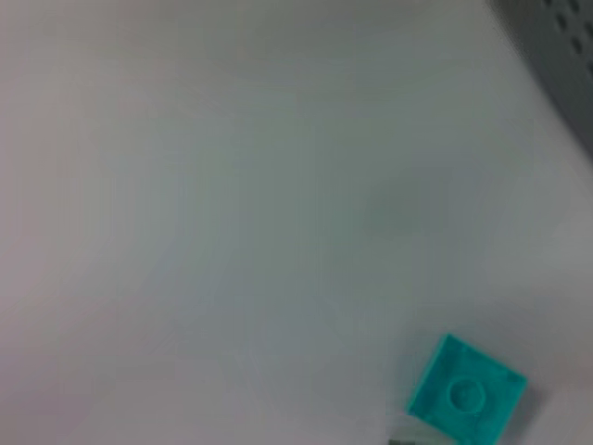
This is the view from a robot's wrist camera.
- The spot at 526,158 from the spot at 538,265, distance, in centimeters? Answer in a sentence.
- The vector from the spot at 526,158 to the spot at 538,265 has a length of 4.4cm.
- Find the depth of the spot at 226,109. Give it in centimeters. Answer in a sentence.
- The distance between the lens and the spot at 226,109 is 23.5cm.
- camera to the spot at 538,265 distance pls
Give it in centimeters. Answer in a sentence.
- The distance between the camera and the spot at 538,265 comes out to 22.1cm.
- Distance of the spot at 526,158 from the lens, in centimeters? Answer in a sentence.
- As far as I can tell, the spot at 526,158 is 23.0cm from the camera.
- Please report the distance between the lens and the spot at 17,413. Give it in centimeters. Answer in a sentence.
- The spot at 17,413 has a depth from the camera of 21.4cm.
